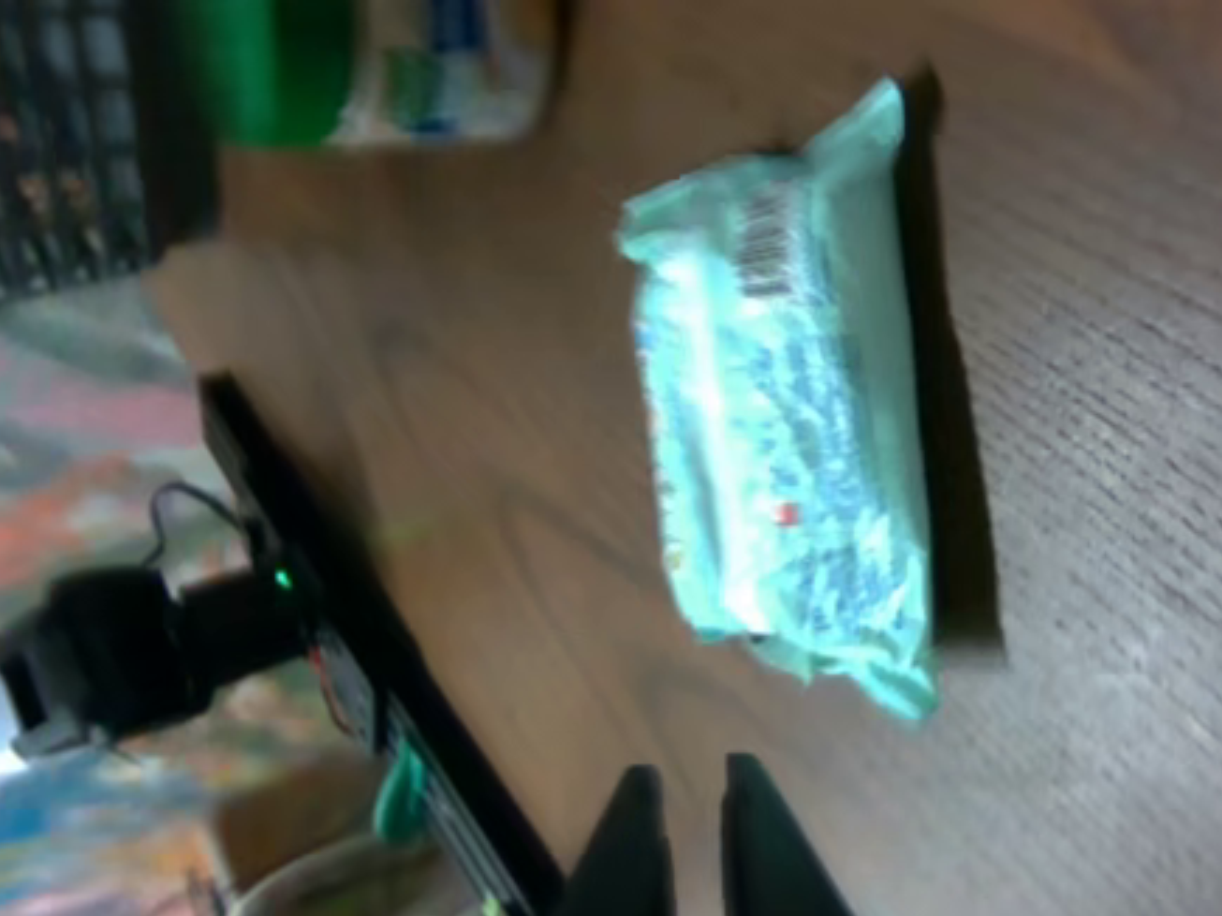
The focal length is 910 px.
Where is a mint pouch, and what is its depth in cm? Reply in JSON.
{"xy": [757, 240], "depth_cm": 18.6}
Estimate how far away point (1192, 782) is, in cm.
17.1
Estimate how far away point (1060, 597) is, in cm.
18.2
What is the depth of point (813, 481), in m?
0.19
